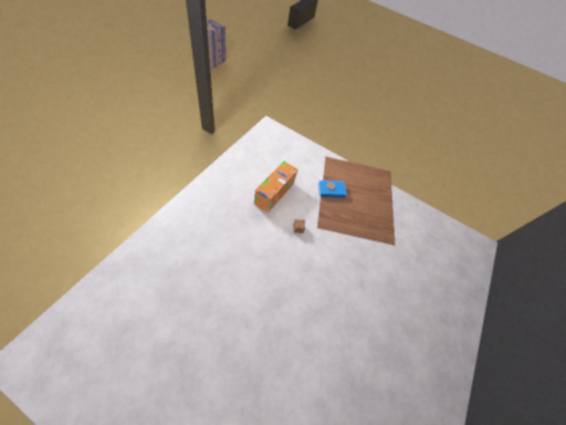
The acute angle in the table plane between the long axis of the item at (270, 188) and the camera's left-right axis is 56°.
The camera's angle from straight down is 34°.
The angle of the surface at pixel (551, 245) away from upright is 0°.
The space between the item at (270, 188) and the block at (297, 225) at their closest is 9.2 centimeters.
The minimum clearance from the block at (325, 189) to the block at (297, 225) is 14.1 centimeters.
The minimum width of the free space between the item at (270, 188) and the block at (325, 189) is 9.2 centimeters.
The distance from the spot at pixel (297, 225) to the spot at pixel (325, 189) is 19.9 centimeters.
